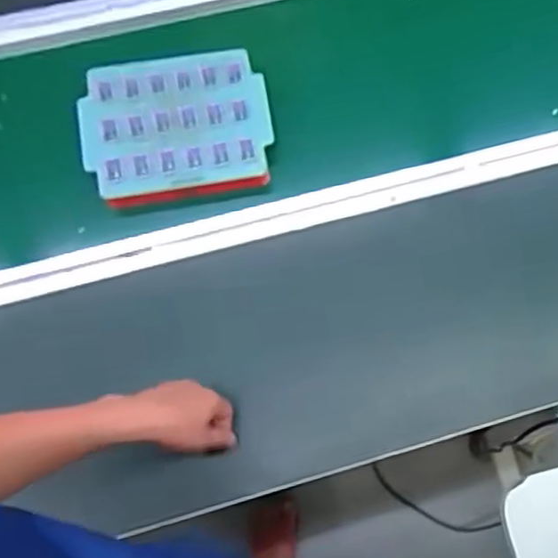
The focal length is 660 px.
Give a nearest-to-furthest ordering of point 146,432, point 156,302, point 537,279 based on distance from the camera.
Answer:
point 146,432
point 537,279
point 156,302

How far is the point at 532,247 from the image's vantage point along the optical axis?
0.785 metres

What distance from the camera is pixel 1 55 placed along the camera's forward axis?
3.316 feet

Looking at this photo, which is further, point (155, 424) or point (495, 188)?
point (495, 188)

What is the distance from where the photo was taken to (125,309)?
849 millimetres

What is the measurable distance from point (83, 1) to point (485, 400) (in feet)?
2.474

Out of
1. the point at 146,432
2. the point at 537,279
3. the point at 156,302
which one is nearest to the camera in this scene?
the point at 146,432

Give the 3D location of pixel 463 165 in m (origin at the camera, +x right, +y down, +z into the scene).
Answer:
(0.242, -0.147, 0.841)

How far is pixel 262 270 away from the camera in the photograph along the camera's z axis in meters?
0.857

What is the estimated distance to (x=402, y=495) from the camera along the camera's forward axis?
1.378m

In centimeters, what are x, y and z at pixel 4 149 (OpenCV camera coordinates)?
(-33.4, -15.8, 95.5)

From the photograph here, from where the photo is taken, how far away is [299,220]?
85.2 cm

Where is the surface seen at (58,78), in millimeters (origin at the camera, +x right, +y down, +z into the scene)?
(-275, -256, 980)

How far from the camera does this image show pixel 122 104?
36.01 inches

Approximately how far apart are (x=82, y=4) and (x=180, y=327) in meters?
0.471

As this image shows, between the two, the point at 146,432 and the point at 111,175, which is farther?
the point at 111,175

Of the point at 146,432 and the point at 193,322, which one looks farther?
the point at 193,322

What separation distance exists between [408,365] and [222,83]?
0.432m

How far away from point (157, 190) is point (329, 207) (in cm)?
21.2

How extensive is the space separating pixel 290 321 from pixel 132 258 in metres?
0.204

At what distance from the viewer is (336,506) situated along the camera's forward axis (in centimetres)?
140.1

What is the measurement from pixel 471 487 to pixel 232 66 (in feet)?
3.165

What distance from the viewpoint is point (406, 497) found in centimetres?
137.6
